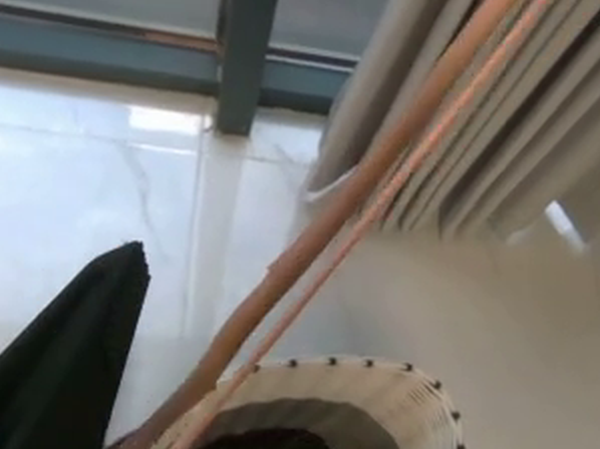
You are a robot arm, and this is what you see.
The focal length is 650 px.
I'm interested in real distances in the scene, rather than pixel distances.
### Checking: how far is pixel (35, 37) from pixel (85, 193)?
Approximately 28.0 centimeters.

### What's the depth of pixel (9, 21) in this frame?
Approximately 114.9 centimeters.

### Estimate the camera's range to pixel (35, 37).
Approximately 114.9 centimeters.

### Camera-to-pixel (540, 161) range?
Approximately 101.6 centimeters.

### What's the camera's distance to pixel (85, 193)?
Approximately 111.6 centimeters.

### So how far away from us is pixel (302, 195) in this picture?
Approximately 119.9 centimeters.

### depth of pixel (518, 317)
Approximately 119.5 centimeters.

